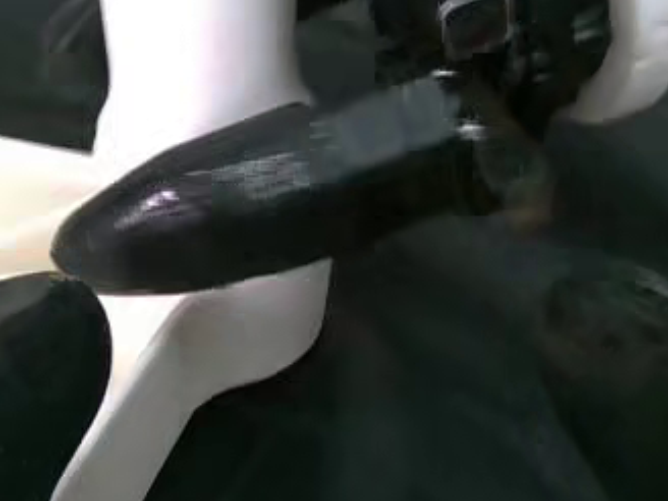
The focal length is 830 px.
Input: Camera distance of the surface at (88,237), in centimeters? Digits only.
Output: 12
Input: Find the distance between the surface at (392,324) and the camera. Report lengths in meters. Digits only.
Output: 0.22
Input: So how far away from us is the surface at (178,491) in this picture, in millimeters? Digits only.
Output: 176
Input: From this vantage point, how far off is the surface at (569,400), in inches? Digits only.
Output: 4
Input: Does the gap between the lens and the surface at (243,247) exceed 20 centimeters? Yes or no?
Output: no
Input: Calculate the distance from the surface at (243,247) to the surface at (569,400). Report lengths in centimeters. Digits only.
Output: 5
